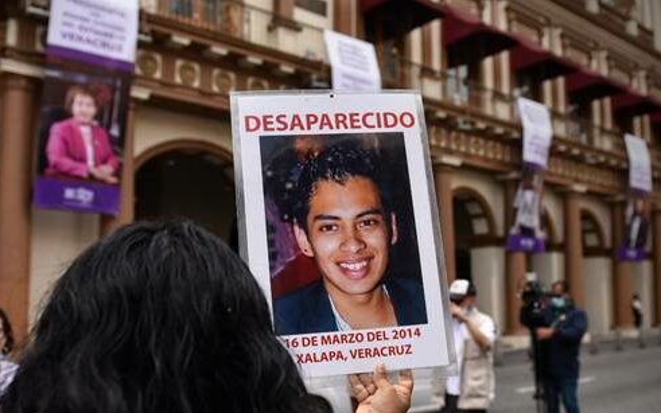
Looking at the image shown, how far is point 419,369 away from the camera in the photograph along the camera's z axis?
1.88 m

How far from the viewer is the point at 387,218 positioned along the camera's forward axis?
1.98 m

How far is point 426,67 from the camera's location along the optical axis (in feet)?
57.6

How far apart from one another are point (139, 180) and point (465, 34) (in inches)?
379

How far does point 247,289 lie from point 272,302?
0.71 m

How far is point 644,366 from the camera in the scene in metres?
16.4

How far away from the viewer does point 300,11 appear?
1546 centimetres

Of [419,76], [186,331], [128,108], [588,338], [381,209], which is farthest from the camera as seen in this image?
[588,338]

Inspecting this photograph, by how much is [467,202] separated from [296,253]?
60.5 feet

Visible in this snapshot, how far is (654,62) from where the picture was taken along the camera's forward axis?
2867 centimetres

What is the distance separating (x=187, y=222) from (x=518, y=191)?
18682 mm

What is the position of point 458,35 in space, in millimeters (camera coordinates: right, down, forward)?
(3541, -4724, 18256)

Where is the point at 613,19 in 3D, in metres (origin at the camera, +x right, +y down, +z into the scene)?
(11.40, -7.53, 26.62)

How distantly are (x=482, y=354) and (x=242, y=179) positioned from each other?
178 inches

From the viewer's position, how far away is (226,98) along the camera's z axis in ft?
43.0

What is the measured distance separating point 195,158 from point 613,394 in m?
10.6

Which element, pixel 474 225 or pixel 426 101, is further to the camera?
pixel 474 225

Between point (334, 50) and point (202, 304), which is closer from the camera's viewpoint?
point (202, 304)

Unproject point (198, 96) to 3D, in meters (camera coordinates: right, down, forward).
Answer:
(-2.58, -2.15, 12.80)

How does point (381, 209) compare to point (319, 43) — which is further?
point (319, 43)

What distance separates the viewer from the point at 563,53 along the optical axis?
927 inches

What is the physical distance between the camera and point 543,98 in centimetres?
2238

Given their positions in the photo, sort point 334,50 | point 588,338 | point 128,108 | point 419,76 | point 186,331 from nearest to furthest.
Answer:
point 186,331 < point 128,108 < point 334,50 < point 419,76 < point 588,338
